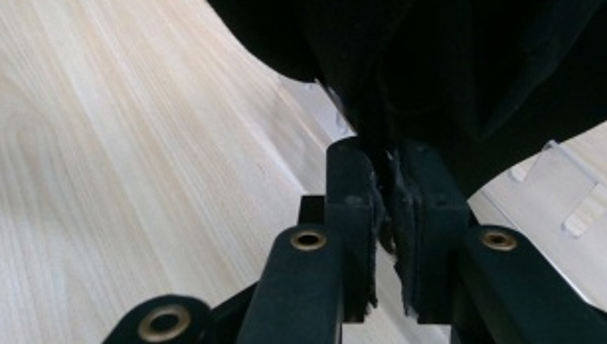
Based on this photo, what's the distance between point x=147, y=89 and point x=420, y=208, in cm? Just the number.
25.8
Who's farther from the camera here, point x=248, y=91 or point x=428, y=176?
point x=248, y=91
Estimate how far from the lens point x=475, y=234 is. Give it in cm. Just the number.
7.2
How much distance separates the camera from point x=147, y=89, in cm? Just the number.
29.4
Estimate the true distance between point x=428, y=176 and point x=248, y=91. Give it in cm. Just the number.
22.8
